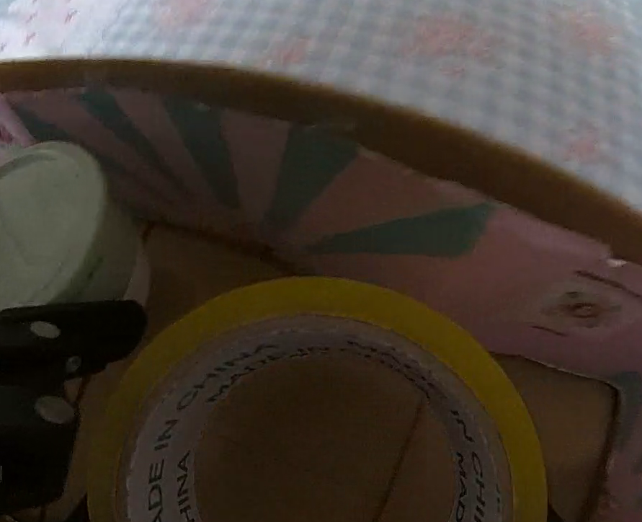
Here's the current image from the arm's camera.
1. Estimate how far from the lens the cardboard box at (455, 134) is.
8 cm.
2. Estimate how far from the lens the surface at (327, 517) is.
14 cm.
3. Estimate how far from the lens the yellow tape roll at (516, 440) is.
8 cm.
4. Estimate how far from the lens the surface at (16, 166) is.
12 cm.
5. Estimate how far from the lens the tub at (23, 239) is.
11 cm.
